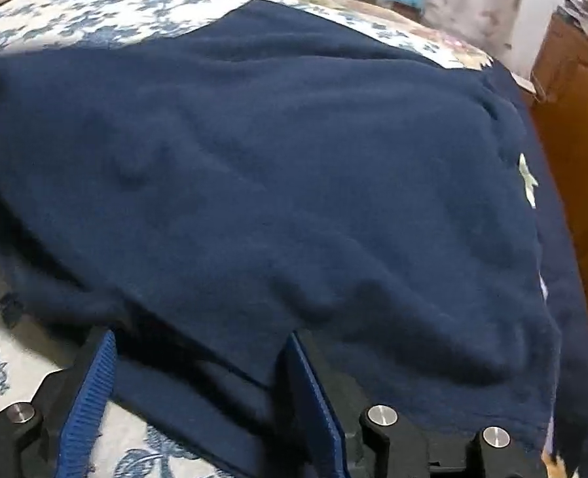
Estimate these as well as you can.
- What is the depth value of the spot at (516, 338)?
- 13.1 centimeters.
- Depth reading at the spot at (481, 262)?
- 15.5 centimeters.
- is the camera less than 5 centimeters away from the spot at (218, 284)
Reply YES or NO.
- NO.
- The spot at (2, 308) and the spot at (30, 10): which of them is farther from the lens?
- The spot at (30, 10).
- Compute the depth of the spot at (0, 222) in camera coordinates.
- 11.4 centimeters.
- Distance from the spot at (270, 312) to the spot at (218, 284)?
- 1.8 centimeters.
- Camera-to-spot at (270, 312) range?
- 11.9 centimeters.
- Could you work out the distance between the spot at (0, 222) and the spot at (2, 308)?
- 3.4 centimeters.
